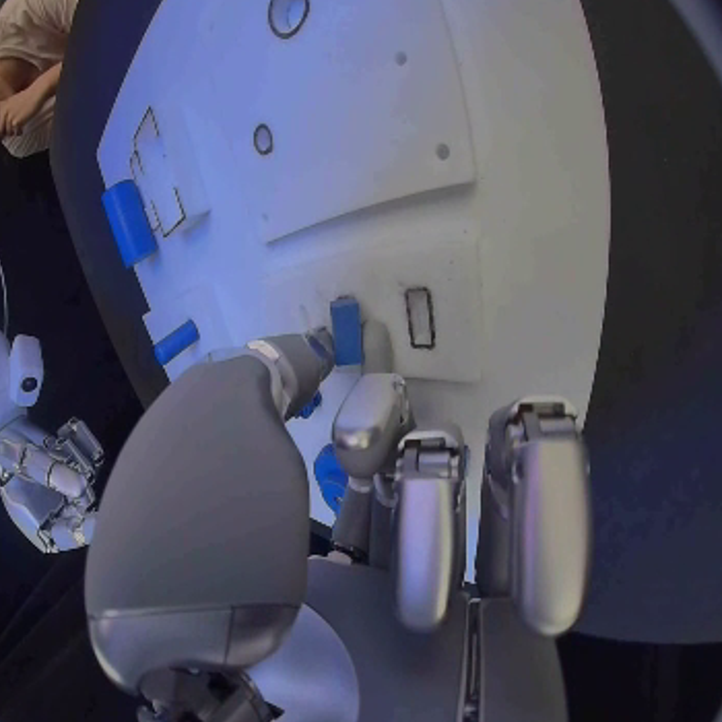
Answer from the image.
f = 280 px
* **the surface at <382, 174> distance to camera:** 107 millimeters
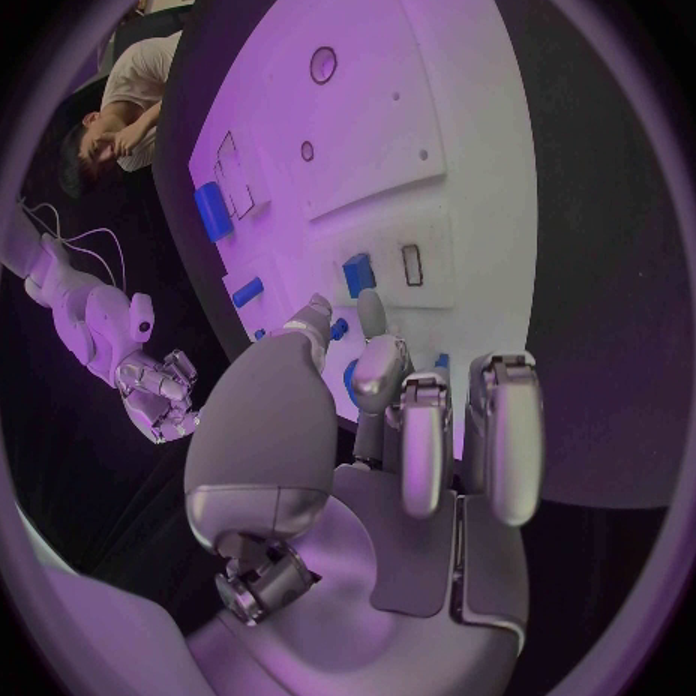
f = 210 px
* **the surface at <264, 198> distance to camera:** 169 millimeters
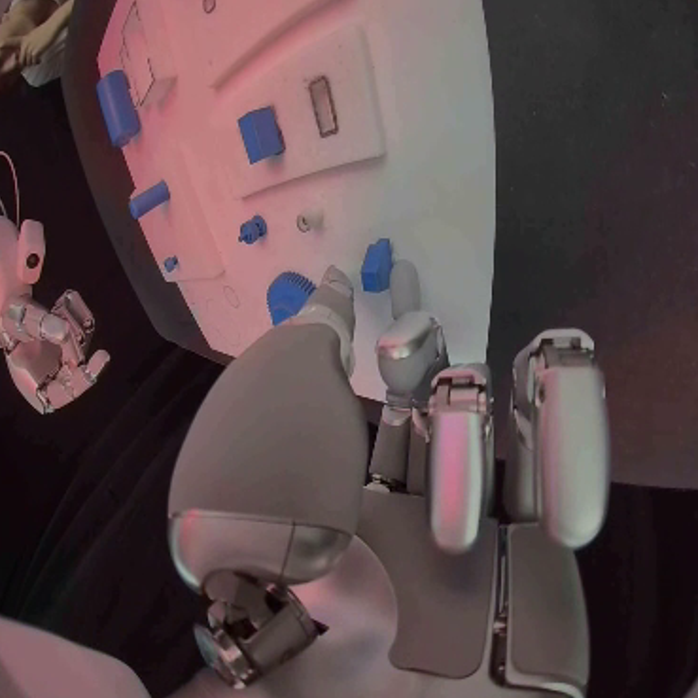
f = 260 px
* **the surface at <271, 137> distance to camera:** 122 millimeters
